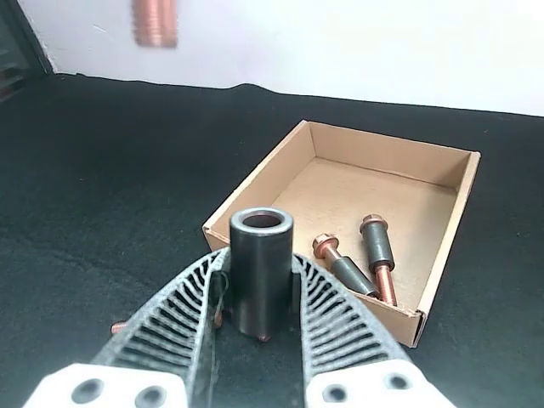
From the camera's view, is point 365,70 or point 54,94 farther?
point 54,94

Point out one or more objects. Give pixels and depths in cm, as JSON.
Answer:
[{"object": "dark sleeve", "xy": [261, 277], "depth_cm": 11.4}]

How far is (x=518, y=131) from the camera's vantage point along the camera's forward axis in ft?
1.198

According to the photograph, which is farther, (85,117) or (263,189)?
(85,117)

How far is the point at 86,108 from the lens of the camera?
556mm

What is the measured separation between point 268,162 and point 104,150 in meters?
0.243

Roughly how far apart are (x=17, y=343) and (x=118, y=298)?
8.0cm

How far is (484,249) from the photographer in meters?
0.280

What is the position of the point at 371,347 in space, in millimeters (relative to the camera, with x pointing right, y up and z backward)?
(24, -35, -90)

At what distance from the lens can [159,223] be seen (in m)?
0.353

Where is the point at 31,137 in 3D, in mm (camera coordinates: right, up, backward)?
(-316, 82, -517)

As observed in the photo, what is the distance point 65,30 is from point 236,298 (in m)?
0.618

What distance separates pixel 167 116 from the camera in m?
0.497

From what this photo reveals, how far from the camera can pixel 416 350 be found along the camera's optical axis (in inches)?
9.26

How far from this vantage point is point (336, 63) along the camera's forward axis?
429mm

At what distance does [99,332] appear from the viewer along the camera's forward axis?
0.287 meters

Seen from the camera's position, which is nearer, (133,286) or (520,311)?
(520,311)

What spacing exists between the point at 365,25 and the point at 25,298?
401mm
